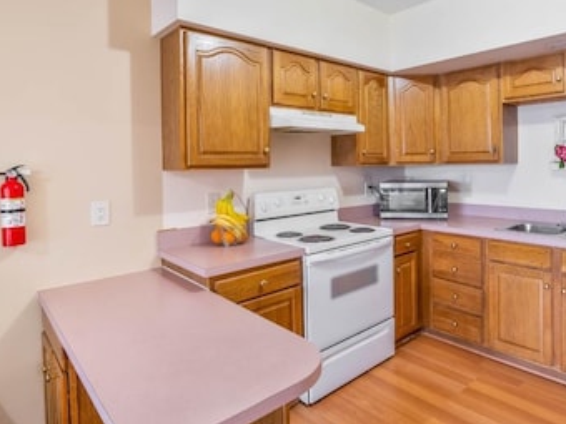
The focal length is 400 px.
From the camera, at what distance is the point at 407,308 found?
9.26ft

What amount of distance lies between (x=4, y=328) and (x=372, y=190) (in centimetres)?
241

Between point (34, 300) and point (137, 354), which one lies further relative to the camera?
point (34, 300)

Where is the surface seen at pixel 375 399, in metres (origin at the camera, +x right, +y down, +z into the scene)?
(0.54, 1.04, 2.31)

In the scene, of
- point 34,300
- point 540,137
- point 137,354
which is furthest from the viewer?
point 540,137

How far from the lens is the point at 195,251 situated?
235 cm

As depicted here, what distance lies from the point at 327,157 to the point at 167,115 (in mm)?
1241

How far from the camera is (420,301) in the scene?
292cm

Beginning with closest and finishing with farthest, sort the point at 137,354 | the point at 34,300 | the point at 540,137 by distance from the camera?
the point at 137,354 → the point at 34,300 → the point at 540,137

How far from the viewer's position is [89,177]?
2.21 metres

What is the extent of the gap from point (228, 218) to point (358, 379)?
1.25 m

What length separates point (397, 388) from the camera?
2387 millimetres

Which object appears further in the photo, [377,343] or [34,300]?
[377,343]

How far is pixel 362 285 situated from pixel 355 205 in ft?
3.09

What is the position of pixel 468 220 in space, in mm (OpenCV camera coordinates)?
(1448, 68, 2920)

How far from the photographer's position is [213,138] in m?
2.23

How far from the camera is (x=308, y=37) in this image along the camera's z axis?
243cm

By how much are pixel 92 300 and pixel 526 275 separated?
2253 mm

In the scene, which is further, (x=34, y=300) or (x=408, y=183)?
(x=408, y=183)

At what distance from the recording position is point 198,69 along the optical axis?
2.15 meters

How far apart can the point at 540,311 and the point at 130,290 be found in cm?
219

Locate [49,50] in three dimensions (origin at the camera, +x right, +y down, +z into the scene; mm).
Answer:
(-1030, -756, 2055)

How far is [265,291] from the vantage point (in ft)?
7.11
